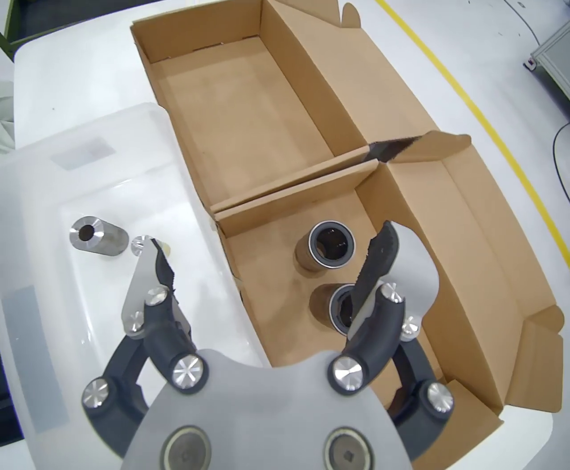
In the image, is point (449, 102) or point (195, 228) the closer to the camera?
point (195, 228)

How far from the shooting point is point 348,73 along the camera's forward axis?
0.329 m

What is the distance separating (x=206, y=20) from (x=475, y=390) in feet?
2.105

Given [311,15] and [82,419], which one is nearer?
[82,419]

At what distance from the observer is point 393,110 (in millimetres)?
354

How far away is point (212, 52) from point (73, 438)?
0.580 m

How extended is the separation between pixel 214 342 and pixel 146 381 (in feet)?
0.282

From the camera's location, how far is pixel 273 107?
34.2cm

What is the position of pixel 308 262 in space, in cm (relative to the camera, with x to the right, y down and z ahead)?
(3.4, 4.1, 24.4)

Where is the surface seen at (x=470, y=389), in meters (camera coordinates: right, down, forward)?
(0.236, 0.201, 0.235)

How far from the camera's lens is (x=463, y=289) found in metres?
0.235

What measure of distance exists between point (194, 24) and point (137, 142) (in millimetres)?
235

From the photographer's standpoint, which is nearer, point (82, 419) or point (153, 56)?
point (82, 419)

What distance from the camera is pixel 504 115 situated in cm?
136.8

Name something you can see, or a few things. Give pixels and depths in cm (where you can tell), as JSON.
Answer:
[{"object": "clear plastic tray", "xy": [88, 132]}, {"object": "silver cylinder", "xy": [95, 236], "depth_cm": 22.1}]

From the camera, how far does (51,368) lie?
0.735ft

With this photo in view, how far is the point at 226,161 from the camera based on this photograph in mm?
310

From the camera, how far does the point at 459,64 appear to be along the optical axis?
4.739ft
